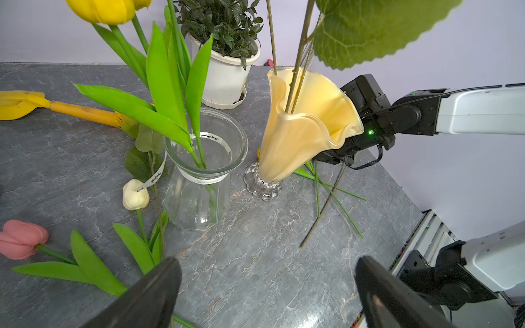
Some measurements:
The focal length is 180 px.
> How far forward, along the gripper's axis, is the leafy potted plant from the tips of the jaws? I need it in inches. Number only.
15.1
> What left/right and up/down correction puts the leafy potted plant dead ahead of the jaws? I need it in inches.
3.1 left / 6.3 up
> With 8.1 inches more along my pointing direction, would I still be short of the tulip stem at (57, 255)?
No
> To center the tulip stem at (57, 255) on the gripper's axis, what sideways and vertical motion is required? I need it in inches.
10.5 left / 4.7 down
